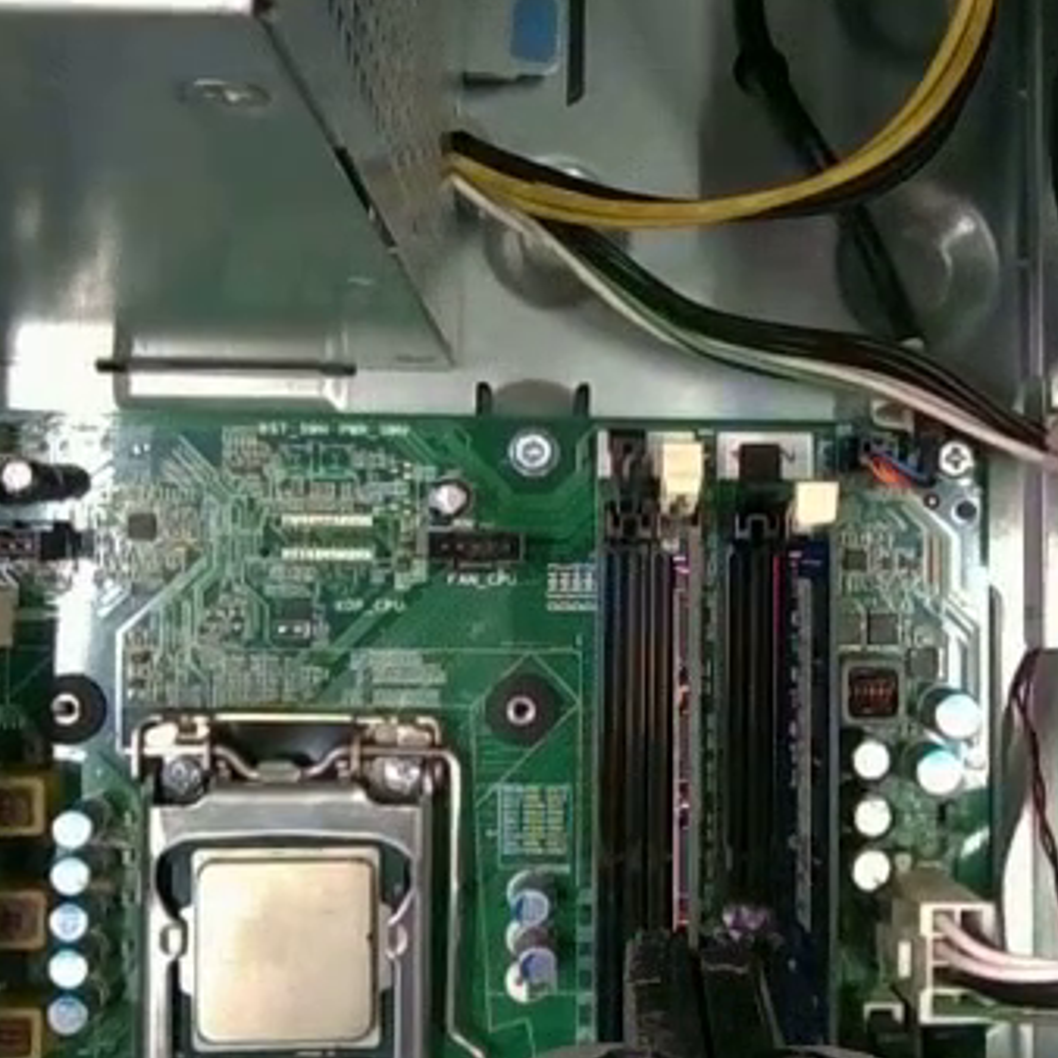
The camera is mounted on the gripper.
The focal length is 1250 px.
Can I get the width of the square silver processor at (286, 918), in cm? Leave out the unit.
3.0

What's the depth to the square silver processor at (286, 918), in cm? Leave out the unit.
20.1

The square silver processor at (286, 918) and the green motherboard at (133, 780): distance, in cm? Leave out the unit.
3.4

How far back from the lens is the green motherboard at (133, 780), in cm? Leave out the unit.
20.4

